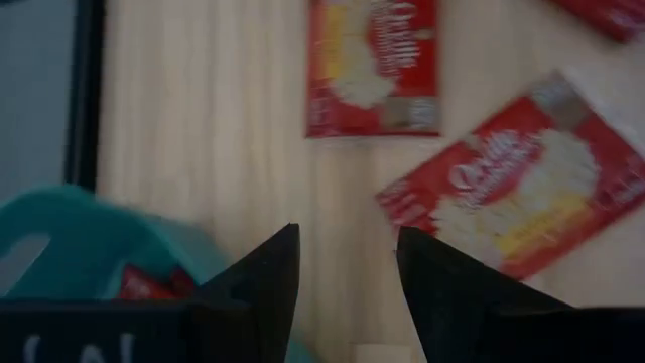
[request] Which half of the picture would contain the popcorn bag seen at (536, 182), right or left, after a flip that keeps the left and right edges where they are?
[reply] right
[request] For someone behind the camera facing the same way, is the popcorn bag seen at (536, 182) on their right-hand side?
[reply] yes
